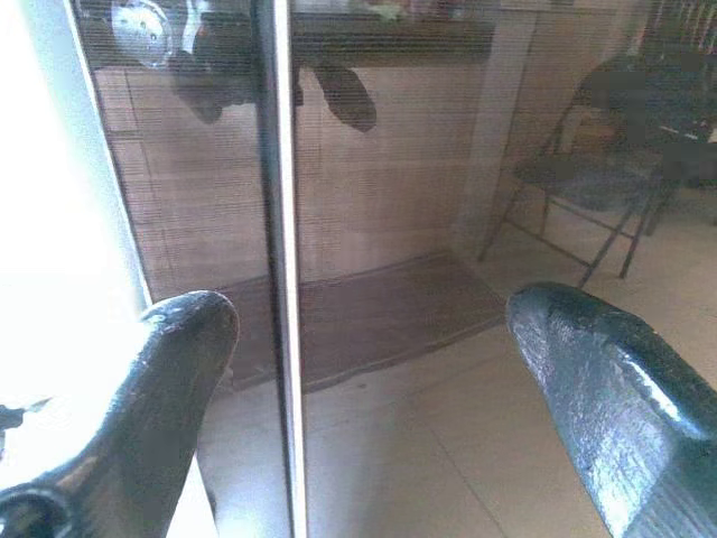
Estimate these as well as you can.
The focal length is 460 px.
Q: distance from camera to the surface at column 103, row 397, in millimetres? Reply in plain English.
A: I'd say 61 mm.
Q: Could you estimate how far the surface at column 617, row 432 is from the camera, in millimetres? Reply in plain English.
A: 65 mm from the camera.
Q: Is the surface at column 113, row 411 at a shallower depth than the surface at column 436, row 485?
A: yes
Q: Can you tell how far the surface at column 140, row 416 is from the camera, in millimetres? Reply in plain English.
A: The surface at column 140, row 416 sits about 63 mm away.
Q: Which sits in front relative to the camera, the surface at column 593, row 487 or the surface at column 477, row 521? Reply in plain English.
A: The surface at column 593, row 487 is the nearer one.
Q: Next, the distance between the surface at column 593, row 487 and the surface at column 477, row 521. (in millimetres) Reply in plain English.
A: They're about 945 mm apart.
